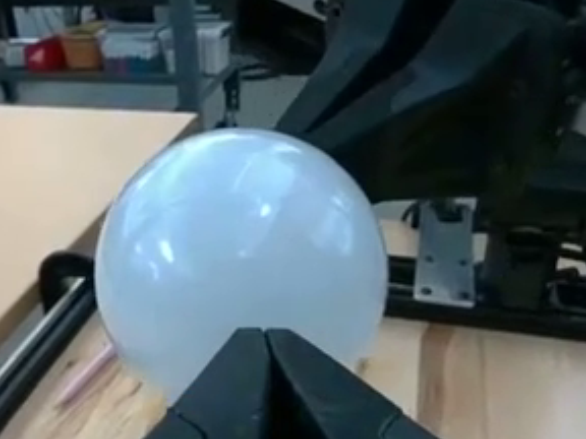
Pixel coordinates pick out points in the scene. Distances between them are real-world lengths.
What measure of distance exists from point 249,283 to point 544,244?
0.464 metres

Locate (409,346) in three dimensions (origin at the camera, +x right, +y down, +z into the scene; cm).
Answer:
(8.9, 10.0, 53.1)

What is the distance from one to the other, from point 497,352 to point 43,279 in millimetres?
396

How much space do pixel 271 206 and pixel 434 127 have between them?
0.077 m

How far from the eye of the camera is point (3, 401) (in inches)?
17.80

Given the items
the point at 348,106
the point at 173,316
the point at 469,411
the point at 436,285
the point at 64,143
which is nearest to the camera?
the point at 173,316

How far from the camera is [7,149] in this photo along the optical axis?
93.3 centimetres

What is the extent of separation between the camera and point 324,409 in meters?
0.075

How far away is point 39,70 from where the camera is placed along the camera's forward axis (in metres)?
2.403

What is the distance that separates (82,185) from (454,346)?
49.9cm

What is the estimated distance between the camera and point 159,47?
2.300 metres

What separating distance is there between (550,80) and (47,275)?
50.9cm

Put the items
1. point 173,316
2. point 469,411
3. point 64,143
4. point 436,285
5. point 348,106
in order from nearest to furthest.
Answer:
1. point 173,316
2. point 348,106
3. point 469,411
4. point 436,285
5. point 64,143

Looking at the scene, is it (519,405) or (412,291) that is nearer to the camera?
(519,405)

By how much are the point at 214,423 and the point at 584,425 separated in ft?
1.492

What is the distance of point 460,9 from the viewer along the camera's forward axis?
19.3 centimetres

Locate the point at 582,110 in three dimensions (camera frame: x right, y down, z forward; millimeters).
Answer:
(80, -30, 197)

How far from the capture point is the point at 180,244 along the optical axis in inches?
4.85

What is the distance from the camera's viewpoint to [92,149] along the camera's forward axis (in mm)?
926

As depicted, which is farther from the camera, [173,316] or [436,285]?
[436,285]

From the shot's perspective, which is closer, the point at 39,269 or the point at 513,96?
the point at 513,96

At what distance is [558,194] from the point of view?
513 millimetres

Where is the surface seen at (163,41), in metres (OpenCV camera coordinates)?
(-0.459, -0.624, 2.296)
